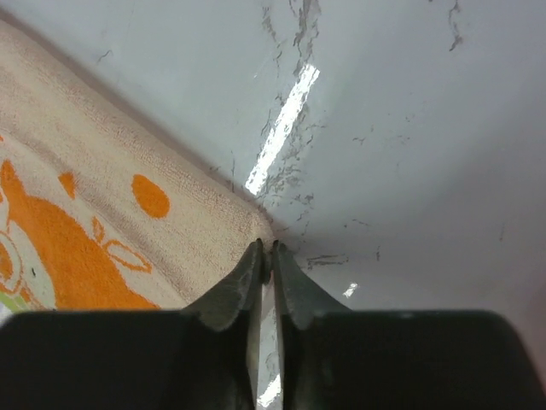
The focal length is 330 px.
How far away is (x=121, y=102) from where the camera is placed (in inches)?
6.74

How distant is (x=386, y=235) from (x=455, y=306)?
3.7 cm

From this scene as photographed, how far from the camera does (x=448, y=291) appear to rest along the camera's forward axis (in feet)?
0.409

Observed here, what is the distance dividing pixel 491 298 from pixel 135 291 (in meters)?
0.182

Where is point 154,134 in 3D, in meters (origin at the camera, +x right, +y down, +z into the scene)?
(-0.059, -0.036, 0.167)

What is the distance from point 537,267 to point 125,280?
20.1 cm

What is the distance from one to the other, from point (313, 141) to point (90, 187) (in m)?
0.137

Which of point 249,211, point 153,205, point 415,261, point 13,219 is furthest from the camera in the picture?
point 13,219

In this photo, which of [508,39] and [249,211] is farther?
[249,211]

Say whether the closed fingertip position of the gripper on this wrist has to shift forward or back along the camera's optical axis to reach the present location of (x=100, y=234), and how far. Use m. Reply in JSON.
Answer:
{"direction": "forward", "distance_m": 0.050}

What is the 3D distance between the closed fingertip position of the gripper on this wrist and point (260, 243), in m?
0.005

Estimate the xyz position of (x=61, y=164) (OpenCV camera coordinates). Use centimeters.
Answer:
(-12.5, -2.5, 19.7)

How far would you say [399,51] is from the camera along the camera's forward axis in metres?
0.110

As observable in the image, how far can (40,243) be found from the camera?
23.4 centimetres

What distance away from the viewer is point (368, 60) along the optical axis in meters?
0.114

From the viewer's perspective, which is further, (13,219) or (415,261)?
(13,219)

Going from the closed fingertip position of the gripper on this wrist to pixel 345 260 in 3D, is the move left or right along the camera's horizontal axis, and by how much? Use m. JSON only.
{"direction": "right", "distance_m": 0.033}

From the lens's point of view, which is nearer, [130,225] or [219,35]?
[219,35]

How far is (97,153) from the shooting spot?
0.598 feet

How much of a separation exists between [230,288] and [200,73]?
3.87 inches

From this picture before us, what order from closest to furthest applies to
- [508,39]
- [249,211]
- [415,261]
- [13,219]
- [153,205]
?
[508,39], [415,261], [249,211], [153,205], [13,219]

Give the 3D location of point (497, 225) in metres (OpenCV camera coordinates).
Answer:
(0.076, 0.006, 0.111)

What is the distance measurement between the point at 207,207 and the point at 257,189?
2.8 cm

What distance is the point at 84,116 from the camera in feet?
0.589

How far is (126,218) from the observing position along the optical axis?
0.186 metres

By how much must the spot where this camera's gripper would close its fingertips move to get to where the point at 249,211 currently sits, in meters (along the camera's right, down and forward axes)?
(-0.008, -0.018, 0.004)

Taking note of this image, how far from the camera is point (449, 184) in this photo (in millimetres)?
114
